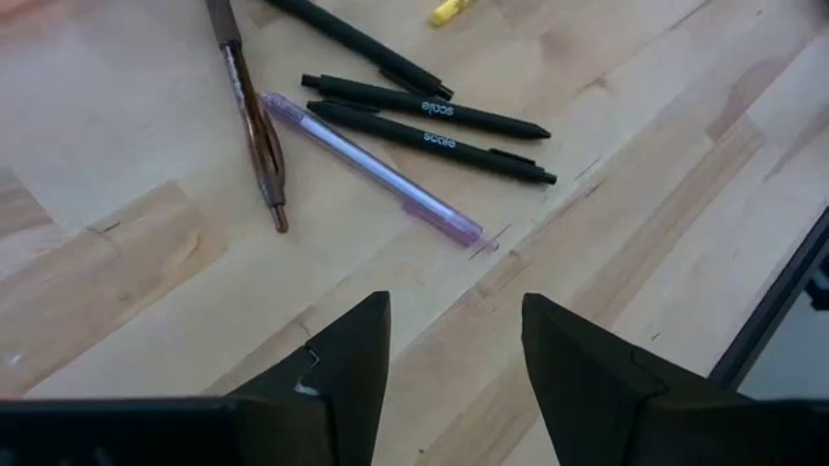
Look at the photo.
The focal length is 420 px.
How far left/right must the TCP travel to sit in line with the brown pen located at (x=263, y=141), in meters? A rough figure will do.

Should be 0.09m to the left.

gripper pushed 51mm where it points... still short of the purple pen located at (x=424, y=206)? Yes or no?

yes

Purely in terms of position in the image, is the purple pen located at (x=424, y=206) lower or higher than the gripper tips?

In the image, the purple pen located at (x=424, y=206) appears higher than the gripper tips.

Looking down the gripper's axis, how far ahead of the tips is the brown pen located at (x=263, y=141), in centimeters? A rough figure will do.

12cm along the approach axis.

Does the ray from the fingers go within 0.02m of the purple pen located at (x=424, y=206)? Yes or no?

yes

